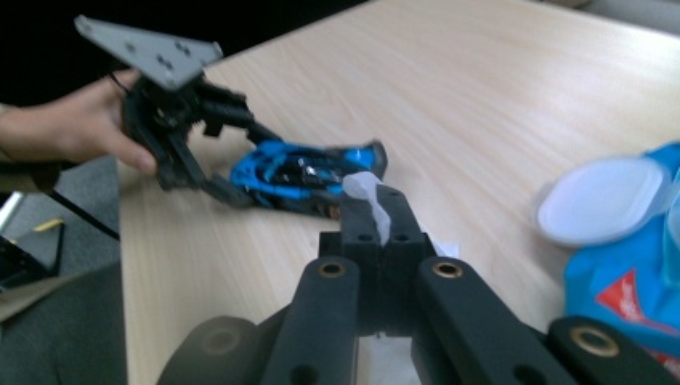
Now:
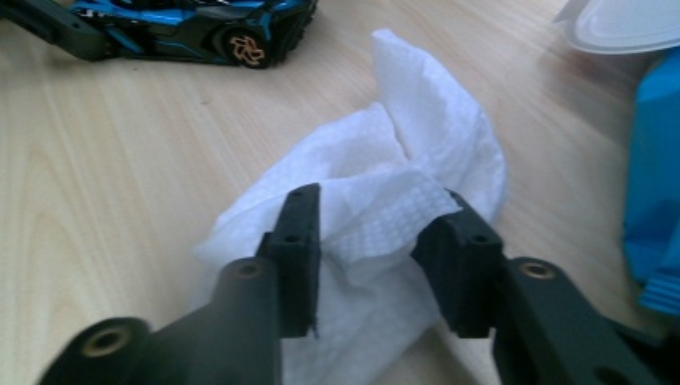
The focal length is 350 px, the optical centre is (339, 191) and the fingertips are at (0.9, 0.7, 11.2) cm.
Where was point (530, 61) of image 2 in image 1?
[516, 227]
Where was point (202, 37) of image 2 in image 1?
[312, 204]
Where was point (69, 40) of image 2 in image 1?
[233, 200]
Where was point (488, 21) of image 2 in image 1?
[490, 194]
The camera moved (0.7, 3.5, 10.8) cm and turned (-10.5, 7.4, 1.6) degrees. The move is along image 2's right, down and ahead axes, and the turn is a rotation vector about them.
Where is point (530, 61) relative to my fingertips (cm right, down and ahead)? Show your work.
Match in image 1: (516, 227)
Lens distortion: small
With the camera's turn undone = (516, 227) rotated by (10.5, -7.4, -1.6) degrees = (462, 158)
Shift in y = 158 − 61 = 97 px
Pixels from centre = 158 − 191 = -33 px
Depth = (focal length × move down − pixels from centre × move ahead) / shift = (350 × 3.5 − (-33) × 10.8) / 97 = (1225 − (-356.4)) / 97 = 1581.4 / 97 = 16.3 cm
Right of the camera = (x − centre x) × depth / focal length = (530 − 339) × 16.3 / 350 = 8.9 cm
Down from the camera = (y − centre y) × depth / focal length = (61 − 191) × 16.3 / 350 = -6.1 cm
From the fingertips = (right, down, depth) − fingertips = (8.9, -6.1, 16.3) − (0.9, 0.7, 11.2) = (8.0, -6.8, 5.1) cm
Between the fingers? no
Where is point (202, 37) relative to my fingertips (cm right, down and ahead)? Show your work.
Match in image 1: (312, 204)
Lens distortion: small
With the camera's turn undone = (312, 204) rotated by (10.5, -7.4, -1.6) degrees = (265, 140)
Shift in y = 140 − 37 = 103 px
Pixels from centre = 140 − 191 = -51 px
Depth = (focal length × move down − pixels from centre × move ahead) / shift = (350 × 3.5 − (-51) × 10.8) / 103 = (1225 − (-550.8)) / 103 = 1775.8 / 103 = 17.2 cm
Right of the camera = (x − centre x) × depth / focal length = (202 − 339) × 17.2 / 350 = -6.7 cm
Down from the camera = (y − centre y) × depth / focal length = (37 − 191) × 17.2 / 350 = -7.6 cm
From the fingertips = (right, down, depth) − fingertips = (-6.7, -7.6, 17.2) − (0.9, 0.7, 11.2) = (-7.6, -8.3, 6.0) cm
Between the fingers? no
